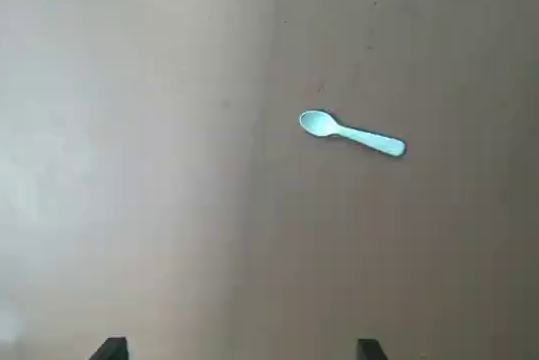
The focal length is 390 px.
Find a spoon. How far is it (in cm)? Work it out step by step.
Location: (316, 122)
Edges: (299, 118), (405, 146)
Apparent span = √((405 − 299)² + (146 − 118)²) = 110 px
Real span ≈ 15.9 cm
Distance = focal length × real span ÷ apparent span = 390 × 15.9 ÷ 110 = 56.4 cm
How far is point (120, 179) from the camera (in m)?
0.576
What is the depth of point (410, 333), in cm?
63.1
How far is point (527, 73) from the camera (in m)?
0.538
